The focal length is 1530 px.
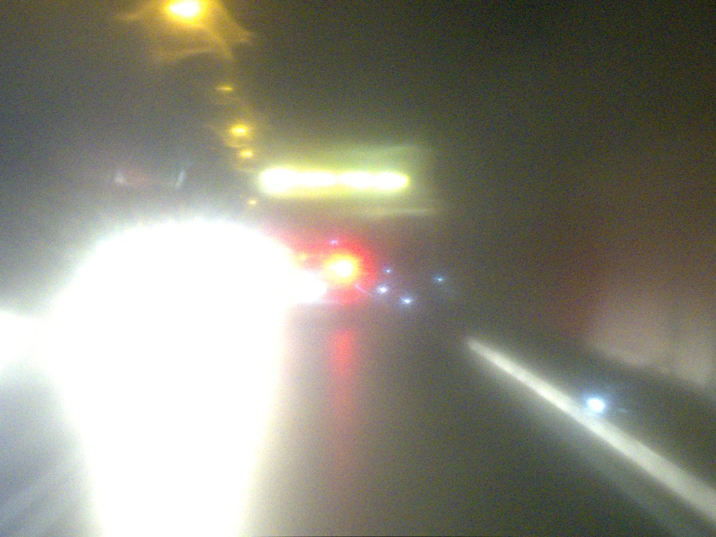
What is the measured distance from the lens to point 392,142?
76886 mm

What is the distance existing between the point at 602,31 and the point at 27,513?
12.0 m

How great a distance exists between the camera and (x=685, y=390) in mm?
14209

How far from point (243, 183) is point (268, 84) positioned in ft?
16.5

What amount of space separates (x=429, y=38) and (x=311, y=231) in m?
11.2

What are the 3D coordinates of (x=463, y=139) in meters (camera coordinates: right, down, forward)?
(5.32, -6.41, 76.90)

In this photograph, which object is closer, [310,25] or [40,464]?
[40,464]

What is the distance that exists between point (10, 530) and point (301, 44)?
69.3 m

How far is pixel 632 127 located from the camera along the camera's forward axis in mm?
18545

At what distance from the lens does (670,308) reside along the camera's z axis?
636 inches

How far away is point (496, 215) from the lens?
76.8 metres

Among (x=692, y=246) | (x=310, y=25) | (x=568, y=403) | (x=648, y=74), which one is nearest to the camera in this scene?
(x=568, y=403)

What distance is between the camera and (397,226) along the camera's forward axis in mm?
77125

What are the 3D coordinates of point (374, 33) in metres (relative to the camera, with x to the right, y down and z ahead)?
(0.82, -11.61, 76.23)

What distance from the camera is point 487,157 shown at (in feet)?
252

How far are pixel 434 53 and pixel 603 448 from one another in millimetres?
66190

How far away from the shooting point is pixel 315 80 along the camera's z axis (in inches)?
3010

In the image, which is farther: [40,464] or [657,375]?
[657,375]

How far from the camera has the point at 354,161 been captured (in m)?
76.9

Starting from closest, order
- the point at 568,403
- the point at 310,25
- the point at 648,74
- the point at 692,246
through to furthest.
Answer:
the point at 568,403 → the point at 692,246 → the point at 648,74 → the point at 310,25

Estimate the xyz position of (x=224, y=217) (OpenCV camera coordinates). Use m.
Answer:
(-6.66, -2.55, 76.70)

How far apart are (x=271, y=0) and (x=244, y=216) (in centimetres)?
1075

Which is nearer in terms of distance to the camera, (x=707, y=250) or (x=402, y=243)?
(x=707, y=250)
